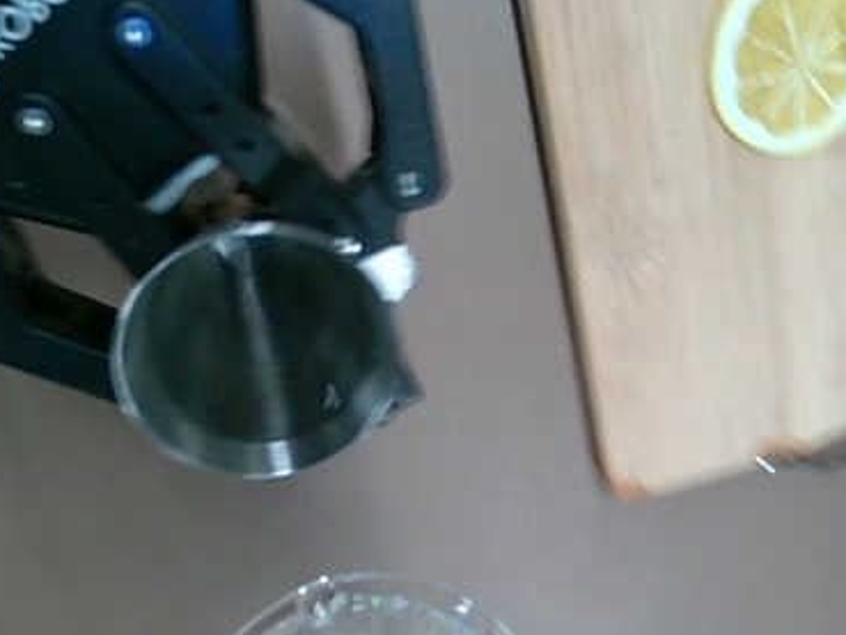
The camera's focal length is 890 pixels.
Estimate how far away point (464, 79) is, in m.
0.286
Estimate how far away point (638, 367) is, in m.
0.322
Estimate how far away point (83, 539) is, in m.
0.333
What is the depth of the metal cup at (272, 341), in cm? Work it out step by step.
True span ≈ 5.2 cm
Edge pixels: (139, 425), (370, 280)
Span in the image = √((370 - 139)² + (425 - 280)²) = 273 px
Depth = focal length · true span / span in the image = 890 · 5.2 / 273 = 17.0 cm
